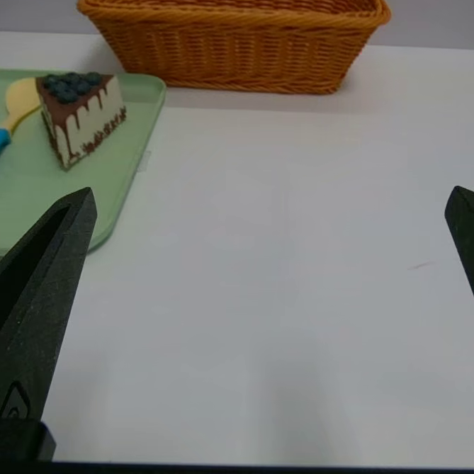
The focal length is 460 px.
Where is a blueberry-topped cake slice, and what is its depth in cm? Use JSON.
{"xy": [82, 106], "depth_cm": 35.6}
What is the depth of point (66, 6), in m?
0.594
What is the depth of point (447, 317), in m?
0.258
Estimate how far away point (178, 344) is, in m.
0.242
